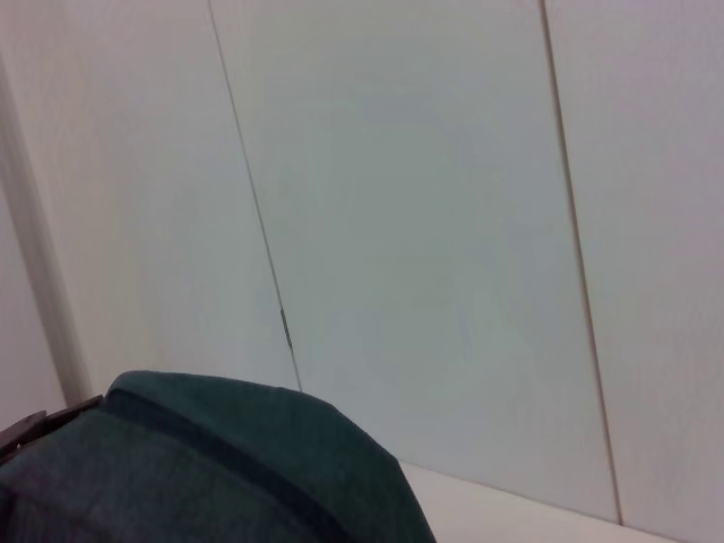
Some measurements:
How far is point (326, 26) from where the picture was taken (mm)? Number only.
597
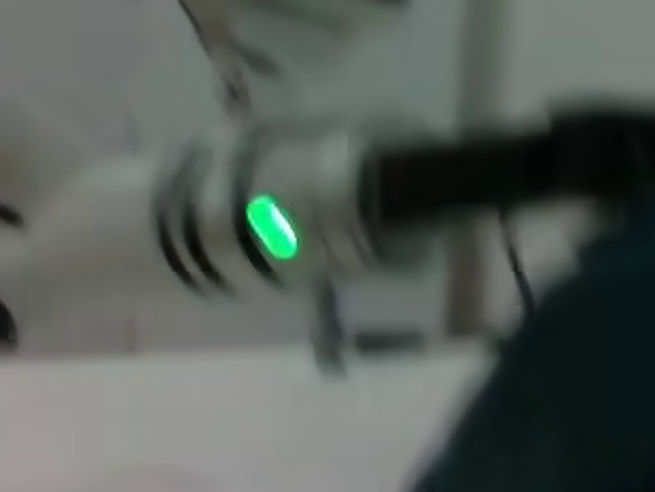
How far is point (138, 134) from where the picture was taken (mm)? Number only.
1404
